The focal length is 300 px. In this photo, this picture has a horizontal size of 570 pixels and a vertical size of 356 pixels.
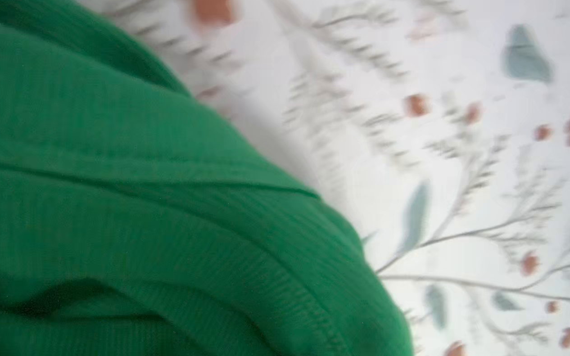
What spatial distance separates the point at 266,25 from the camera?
0.314 feet

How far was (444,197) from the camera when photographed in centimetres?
13.2

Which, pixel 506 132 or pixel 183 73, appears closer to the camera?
pixel 183 73

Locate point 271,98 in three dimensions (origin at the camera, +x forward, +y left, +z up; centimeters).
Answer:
(9.8, 0.5, 2.3)

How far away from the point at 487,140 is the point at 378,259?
0.063m

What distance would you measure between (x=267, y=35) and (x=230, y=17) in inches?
0.47

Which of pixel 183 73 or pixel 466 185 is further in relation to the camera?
pixel 466 185

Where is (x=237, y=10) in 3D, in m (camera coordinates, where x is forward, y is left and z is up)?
(0.091, 0.015, 0.045)

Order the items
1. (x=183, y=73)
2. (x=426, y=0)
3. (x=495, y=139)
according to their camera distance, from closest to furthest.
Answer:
1. (x=183, y=73)
2. (x=426, y=0)
3. (x=495, y=139)

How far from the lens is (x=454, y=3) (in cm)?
12.6

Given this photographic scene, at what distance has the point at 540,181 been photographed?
15.5 centimetres

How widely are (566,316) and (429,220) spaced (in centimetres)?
10.1

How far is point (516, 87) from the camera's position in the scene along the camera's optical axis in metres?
0.143

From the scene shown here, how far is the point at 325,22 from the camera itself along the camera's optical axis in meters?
0.104

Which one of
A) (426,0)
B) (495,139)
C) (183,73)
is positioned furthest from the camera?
(495,139)

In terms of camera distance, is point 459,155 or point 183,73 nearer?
point 183,73

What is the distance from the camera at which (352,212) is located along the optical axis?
4.50 inches

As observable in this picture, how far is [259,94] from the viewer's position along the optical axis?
0.096 metres

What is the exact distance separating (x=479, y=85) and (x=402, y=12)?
42mm

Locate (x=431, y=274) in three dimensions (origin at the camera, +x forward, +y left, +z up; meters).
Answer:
(0.133, -0.057, -0.037)

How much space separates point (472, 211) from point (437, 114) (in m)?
0.042

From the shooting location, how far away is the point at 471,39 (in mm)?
131

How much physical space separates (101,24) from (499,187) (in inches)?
6.12
